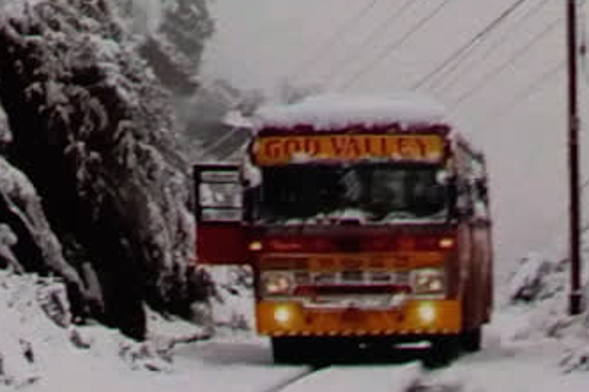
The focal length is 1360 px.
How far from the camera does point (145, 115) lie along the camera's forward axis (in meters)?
23.8

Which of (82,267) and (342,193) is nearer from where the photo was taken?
(342,193)

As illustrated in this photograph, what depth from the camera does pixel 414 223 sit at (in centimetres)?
1606

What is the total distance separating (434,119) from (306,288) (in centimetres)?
256

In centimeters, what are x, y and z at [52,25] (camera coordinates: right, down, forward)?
(-386, -274, 2200)

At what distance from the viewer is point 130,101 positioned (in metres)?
22.9

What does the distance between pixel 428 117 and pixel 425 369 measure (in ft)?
9.97

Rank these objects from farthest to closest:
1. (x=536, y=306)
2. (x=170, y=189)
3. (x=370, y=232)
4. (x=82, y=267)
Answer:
(x=536, y=306) → (x=170, y=189) → (x=82, y=267) → (x=370, y=232)

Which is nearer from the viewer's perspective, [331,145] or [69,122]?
[331,145]

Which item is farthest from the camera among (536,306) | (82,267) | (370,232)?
(536,306)

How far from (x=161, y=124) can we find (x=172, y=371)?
10582mm

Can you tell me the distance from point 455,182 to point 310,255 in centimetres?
194

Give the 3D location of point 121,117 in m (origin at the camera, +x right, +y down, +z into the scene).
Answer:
(-2.89, -1.32, 22.98)

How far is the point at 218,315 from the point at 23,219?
12.4 m

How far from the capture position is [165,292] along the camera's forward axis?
84.3ft

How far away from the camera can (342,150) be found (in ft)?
53.4

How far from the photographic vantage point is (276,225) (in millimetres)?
16256

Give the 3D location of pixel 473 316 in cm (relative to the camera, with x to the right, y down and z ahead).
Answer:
(238, 162, 1809)

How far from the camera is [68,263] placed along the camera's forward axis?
19.8 meters

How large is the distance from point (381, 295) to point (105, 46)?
862 centimetres

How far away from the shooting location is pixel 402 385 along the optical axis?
13726 millimetres

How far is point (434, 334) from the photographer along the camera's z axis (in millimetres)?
16588

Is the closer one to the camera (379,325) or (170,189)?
(379,325)
